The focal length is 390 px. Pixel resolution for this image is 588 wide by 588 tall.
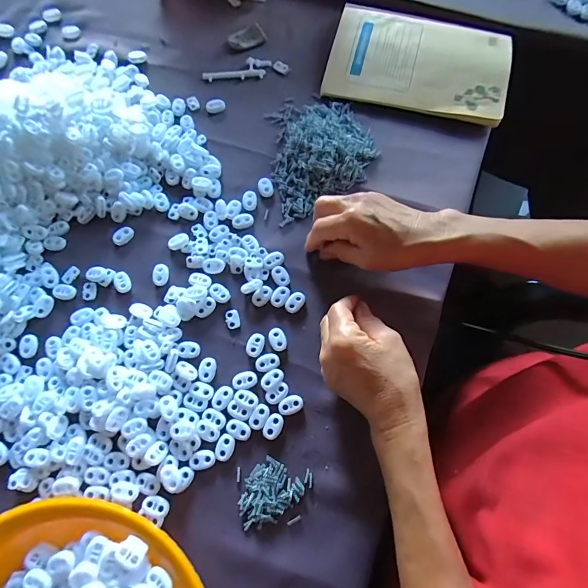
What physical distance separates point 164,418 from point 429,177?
369 millimetres

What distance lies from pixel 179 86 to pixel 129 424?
403 millimetres

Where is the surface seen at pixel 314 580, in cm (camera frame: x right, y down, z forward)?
(1.6, 22.9, 30.4)

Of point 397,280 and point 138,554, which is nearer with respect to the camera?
point 138,554

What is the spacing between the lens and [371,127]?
45.2 centimetres

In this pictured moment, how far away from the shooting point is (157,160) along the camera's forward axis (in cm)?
43.7

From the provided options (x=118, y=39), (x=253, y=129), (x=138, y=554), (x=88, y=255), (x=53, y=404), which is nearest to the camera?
(x=138, y=554)

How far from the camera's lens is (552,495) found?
245 mm

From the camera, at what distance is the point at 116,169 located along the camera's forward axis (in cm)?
41.9

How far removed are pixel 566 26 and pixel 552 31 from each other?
0.81 inches

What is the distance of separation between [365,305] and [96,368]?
25.3cm

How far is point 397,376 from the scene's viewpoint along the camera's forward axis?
29.3 centimetres

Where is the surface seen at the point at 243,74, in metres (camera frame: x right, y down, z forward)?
(-0.063, -0.275, 0.489)

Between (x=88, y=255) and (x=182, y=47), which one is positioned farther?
(x=182, y=47)

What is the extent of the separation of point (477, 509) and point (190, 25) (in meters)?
0.631

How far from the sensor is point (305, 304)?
0.381 metres

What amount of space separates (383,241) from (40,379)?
339 mm

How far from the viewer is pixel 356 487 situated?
1.070 ft

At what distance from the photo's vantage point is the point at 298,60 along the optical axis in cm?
48.8

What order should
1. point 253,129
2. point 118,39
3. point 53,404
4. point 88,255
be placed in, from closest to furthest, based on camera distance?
point 53,404 < point 88,255 < point 253,129 < point 118,39

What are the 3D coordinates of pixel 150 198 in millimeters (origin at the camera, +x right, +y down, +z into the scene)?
(-154, -103, 421)

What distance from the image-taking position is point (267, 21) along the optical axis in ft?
1.673

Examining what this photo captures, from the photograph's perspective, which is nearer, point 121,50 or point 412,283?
point 412,283
